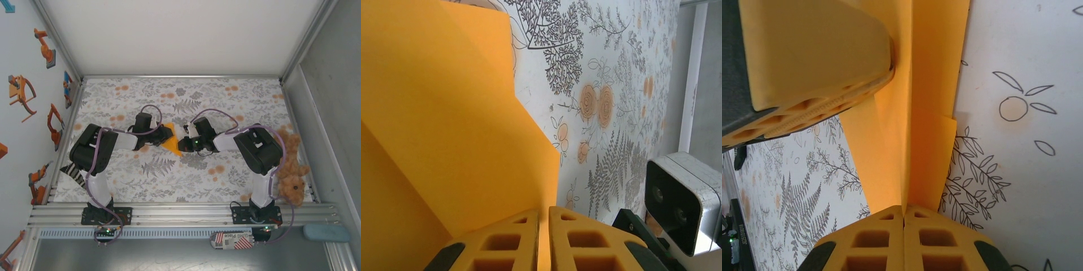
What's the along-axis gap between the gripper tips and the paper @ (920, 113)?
0.013 metres
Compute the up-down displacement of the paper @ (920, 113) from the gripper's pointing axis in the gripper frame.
Up: 0.041 metres
